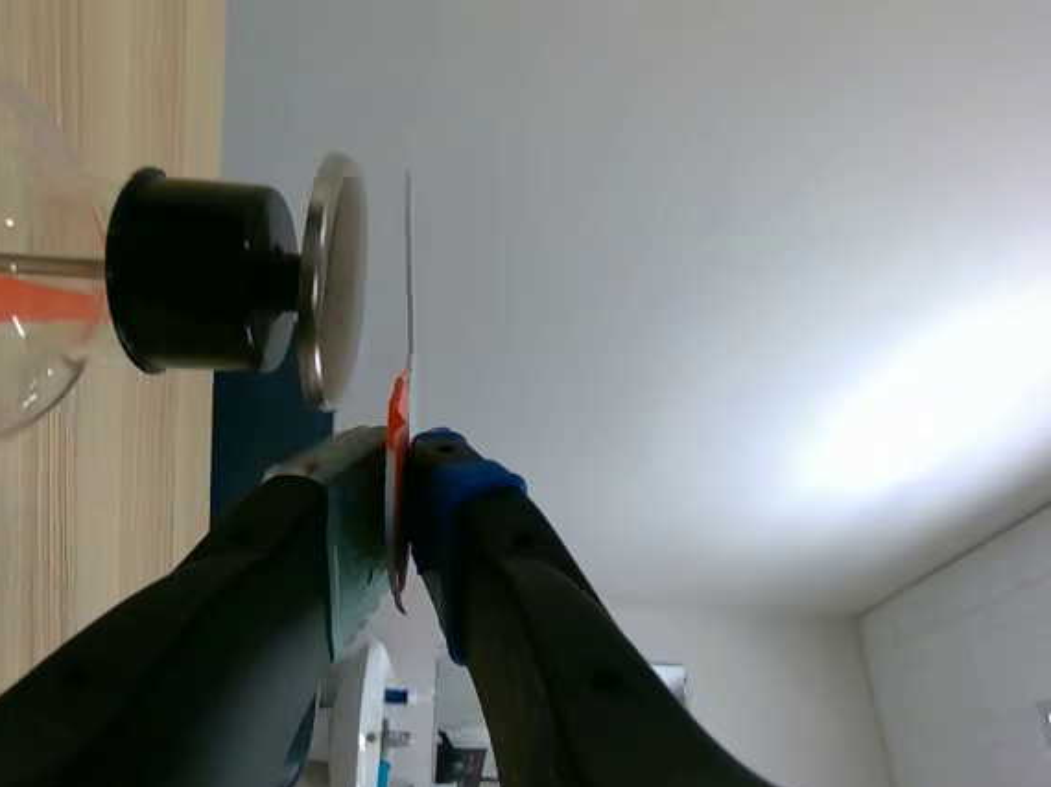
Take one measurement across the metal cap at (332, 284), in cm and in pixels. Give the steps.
Real span ~ 4.5 cm
Edge pixels: (328, 408), (337, 154)
Apparent span = sqrt((337 - 328)**2 + (408 - 154)**2) = 254 px
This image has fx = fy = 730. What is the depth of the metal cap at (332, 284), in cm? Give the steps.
Distance = focal length * real span / apparent span = 730 * 4.5 / 254 = 12.9 cm
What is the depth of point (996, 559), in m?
2.170
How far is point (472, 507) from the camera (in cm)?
9.7
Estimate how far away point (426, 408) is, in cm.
171.1
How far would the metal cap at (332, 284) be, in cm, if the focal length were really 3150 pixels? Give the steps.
Distance = focal length * real span / apparent span = 3150 * 4.5 / 254 = 55.8 cm
